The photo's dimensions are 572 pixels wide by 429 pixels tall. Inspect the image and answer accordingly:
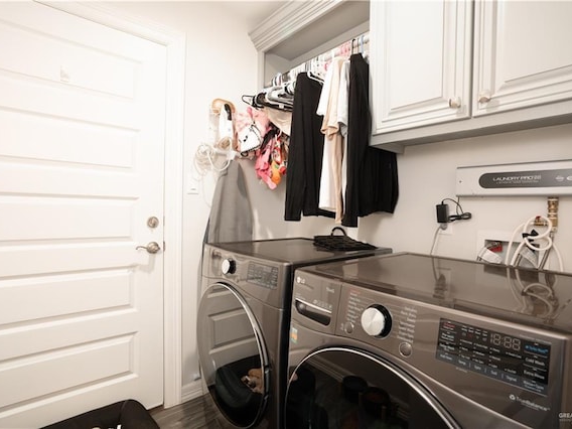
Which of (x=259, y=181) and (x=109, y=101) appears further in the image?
(x=259, y=181)

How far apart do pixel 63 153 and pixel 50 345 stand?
91 centimetres

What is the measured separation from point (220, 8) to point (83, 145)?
120 centimetres

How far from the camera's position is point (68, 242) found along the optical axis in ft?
4.84

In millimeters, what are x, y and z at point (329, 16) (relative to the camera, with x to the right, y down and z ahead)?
(247, -1109, 1668)

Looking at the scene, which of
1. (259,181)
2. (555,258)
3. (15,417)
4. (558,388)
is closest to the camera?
(558,388)

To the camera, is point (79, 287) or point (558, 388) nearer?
point (558, 388)

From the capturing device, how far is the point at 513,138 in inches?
43.9

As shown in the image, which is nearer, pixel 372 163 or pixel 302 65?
pixel 372 163

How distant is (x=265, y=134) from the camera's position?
1.83 meters

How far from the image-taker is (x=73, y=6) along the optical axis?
1.45 metres

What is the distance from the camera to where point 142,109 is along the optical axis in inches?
64.8

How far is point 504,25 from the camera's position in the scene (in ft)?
2.92

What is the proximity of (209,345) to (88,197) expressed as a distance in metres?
0.95

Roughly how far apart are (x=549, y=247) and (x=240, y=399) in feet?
4.14

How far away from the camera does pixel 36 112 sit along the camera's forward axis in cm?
139

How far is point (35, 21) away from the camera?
4.52 ft

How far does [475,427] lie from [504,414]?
54mm

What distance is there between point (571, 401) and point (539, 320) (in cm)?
12

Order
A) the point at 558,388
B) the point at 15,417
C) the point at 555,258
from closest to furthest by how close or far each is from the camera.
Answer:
the point at 558,388
the point at 555,258
the point at 15,417

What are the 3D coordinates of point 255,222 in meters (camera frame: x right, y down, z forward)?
(-0.21, 0.05, 2.08)

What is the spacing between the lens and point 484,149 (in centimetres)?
119

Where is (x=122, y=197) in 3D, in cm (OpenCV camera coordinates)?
(-86, -9, 160)
